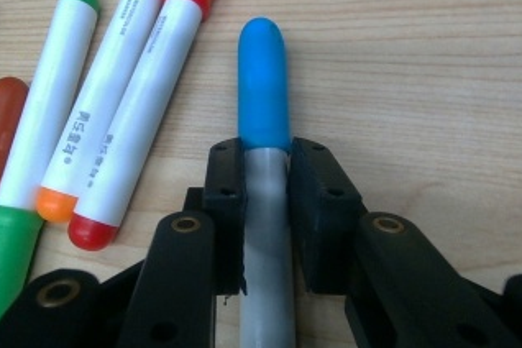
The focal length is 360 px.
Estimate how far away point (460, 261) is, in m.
0.101
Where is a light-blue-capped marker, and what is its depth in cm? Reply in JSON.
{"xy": [263, 89], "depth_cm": 9.7}
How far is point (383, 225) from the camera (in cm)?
7.0
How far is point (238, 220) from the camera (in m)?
0.074
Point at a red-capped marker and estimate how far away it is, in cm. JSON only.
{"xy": [146, 97], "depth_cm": 11.8}
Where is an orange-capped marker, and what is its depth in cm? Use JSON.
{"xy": [97, 97], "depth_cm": 12.1}
